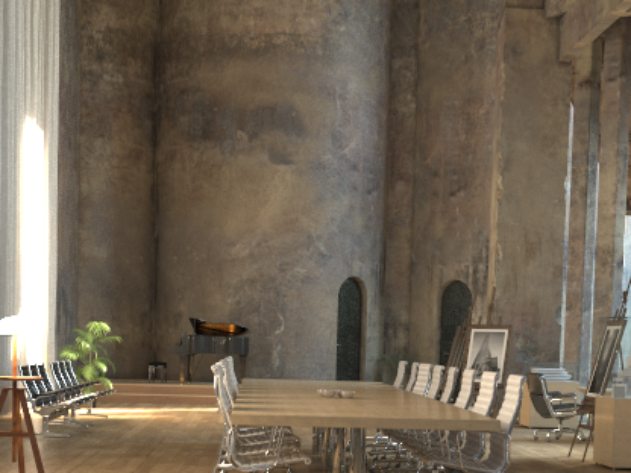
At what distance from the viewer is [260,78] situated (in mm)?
27771

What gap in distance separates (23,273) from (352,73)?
34.6ft

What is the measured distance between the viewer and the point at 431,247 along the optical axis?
2884cm

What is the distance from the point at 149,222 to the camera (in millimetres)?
29017

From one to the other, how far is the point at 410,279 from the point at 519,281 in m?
8.47

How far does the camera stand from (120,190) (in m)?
28.2

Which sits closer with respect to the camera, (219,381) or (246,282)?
(219,381)

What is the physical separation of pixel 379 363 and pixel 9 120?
40.5 ft

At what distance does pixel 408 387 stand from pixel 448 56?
1610 cm

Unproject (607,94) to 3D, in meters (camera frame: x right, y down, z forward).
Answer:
(4.43, -2.11, 20.68)

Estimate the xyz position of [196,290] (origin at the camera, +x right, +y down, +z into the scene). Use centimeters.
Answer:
(-246, 113, 2785)

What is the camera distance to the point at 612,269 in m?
20.3

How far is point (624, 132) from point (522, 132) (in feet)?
5.31

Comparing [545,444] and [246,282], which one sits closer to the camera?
[545,444]

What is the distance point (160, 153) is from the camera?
2914 centimetres

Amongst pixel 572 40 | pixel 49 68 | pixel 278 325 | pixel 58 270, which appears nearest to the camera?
pixel 572 40

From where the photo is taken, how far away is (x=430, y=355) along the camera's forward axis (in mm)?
28609

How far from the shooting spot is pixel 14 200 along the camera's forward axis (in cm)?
1930

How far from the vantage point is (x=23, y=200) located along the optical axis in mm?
20086

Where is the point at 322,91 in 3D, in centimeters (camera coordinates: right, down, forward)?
(15, -289, 2798)

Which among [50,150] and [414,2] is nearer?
[50,150]

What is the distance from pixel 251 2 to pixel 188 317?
6685 mm

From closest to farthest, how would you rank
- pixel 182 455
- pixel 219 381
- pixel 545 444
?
pixel 219 381 → pixel 182 455 → pixel 545 444
